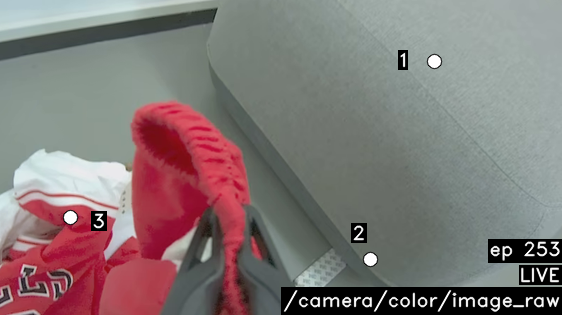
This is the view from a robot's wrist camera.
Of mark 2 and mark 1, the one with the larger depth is mark 2.
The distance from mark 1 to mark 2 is eleven inches.
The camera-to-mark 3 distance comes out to thirteen inches.
